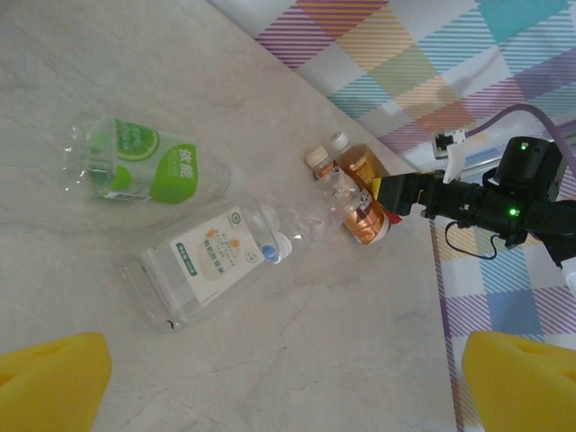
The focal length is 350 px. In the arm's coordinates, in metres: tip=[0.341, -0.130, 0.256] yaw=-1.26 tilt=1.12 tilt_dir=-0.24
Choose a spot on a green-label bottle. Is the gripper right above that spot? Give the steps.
Green-label bottle: at (136, 162)
Where the gripper would land: (33, 368)
Gap right in the picture: about 0.018 m
Gap up in the picture: about 0.145 m
Picture right, in the arm's axes = (cos(yaw), sin(yaw)) = (cos(-1.26), sin(-1.26)) = (0.306, -0.952)
Picture up, in the arm's axes = (-sin(yaw), cos(yaw)) = (0.952, 0.306)
Move = gap right * picture right + gap up * picture up = 0.018 * (0.306, -0.952) + 0.145 * (0.952, 0.306) = (0.144, 0.027) m
Goal = tip + move = (0.341, -0.130) + (0.144, 0.027) = (0.485, -0.103) m
Length of the move = sqrt(0.144^2 + 0.027^2) = 0.147 m
Lined up (within 0.02 m)? 0.147 >= 0.02, so no
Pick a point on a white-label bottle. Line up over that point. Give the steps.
White-label bottle: at (211, 262)
Where the gripper would land: (33, 368)
Gap right in the picture: about 0.101 m
Gap up in the picture: about 0.085 m
Picture right, in the arm's axes = (cos(yaw), sin(yaw)) = (cos(-1.26), sin(-1.26)) = (0.306, -0.952)
Picture up, in the arm's axes = (-sin(yaw), cos(yaw)) = (0.952, 0.306)
Move = gap right * picture right + gap up * picture up = 0.101 * (0.306, -0.952) + 0.085 * (0.952, 0.306) = (0.112, -0.070) m
Goal = tip + move = (0.341, -0.130) + (0.112, -0.070) = (0.453, -0.200) m
Length of the move = sqrt(0.112^2 + (-0.070)^2) = 0.132 m
Lined up before moving (within 0.02 m)? 0.132 >= 0.02, so no
